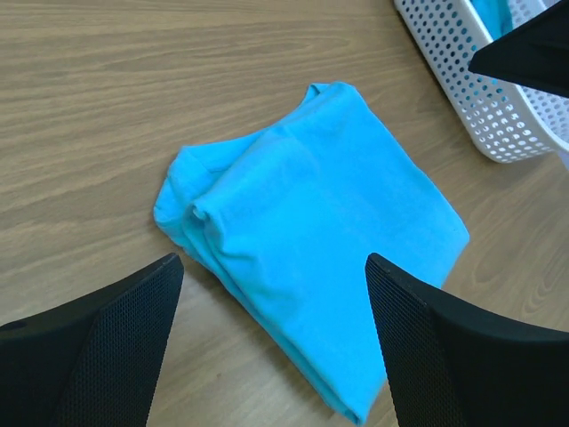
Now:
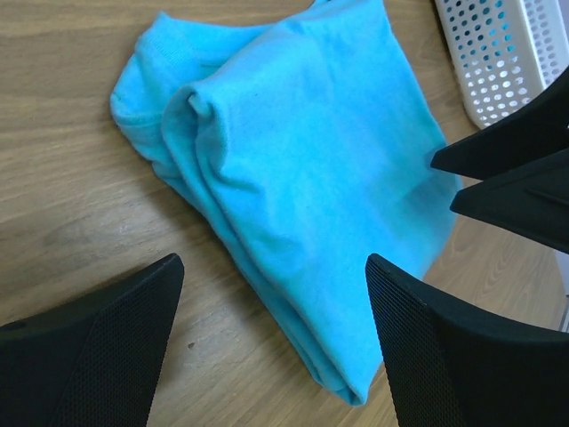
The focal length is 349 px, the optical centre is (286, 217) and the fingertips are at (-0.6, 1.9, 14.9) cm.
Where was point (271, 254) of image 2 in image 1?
[268, 303]
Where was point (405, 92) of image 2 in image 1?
[389, 153]
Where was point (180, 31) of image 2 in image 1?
[195, 156]
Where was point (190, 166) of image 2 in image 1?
[204, 248]
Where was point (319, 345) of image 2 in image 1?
[316, 372]
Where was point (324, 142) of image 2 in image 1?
[309, 211]
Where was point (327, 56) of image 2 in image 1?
[309, 144]
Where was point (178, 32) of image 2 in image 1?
[194, 157]
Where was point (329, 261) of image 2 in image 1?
[321, 301]
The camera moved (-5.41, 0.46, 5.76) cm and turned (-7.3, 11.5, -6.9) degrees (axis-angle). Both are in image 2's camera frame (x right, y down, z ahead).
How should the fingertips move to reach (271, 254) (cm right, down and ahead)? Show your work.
Same point in image 1: (268, 303)
Lens distortion: small
With the camera's turn undone = (268, 303) rotated by (7.3, -11.5, 6.9) degrees = (190, 252)
Disparity in x = 190 - 271 = -81 px
Pixels from centre = 190 - 286 = -96 px
Depth = (focal length * move right - pixels from centre * move ahead) / disparity = (349 * (-5.41) - (-96) * 5.76) / (-81) = (-1888.09 - (-552.96)) / (-81) = -1335.13 / (-81) = 16.5 cm
Right of the camera = (x - centre x) * depth / focal length = (271 - 286) * 16.5 / 349 = -0.7 cm
Down from the camera = (y - centre y) * depth / focal length = (254 - 217) * 16.5 / 349 = 1.7 cm
Offset = (right, down, depth) - fingertips = (-0.7, 1.7, 16.5) - (-0.6, 1.9, 14.9) = (-0.1, -0.2, 1.6) cm
Between the fingers? maybe
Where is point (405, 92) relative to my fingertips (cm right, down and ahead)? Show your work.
Same point in image 1: (389, 153)
Lens distortion: small
With the camera's turn undone = (389, 153) rotated by (7.3, -11.5, 6.9) degrees = (328, 118)
Disparity in x = 328 - 405 = -77 px
Pixels from centre = 328 - 286 = 42 px
Depth = (focal length * move right - pixels from centre * move ahead) / disparity = (349 * (-5.41) - 42 * 5.76) / (-77) = (-1888.09 - 241.92) / (-77) = -2130.01 / (-77) = 27.7 cm
Right of the camera = (x - centre x) * depth / focal length = (405 - 286) * 27.7 / 349 = 9.4 cm
Down from the camera = (y - centre y) * depth / focal length = (92 - 217) * 27.7 / 349 = -9.9 cm
Offset = (right, down, depth) - fingertips = (9.4, -9.9, 27.7) - (-0.6, 1.9, 14.9) = (10.0, -11.8, 12.8) cm
Between the fingers? no
